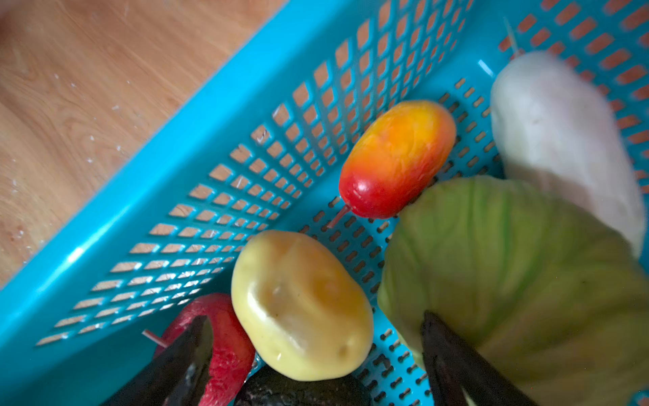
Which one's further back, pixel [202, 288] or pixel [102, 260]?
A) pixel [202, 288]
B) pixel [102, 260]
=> A) pixel [202, 288]
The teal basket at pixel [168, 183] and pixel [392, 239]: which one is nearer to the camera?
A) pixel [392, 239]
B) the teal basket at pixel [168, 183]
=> B) the teal basket at pixel [168, 183]
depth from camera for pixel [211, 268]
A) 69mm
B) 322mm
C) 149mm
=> C) 149mm
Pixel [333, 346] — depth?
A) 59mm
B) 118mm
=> B) 118mm
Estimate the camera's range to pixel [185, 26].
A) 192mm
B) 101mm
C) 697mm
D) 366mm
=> A) 192mm
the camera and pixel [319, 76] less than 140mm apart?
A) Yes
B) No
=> A) Yes
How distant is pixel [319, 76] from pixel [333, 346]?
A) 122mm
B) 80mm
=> A) 122mm
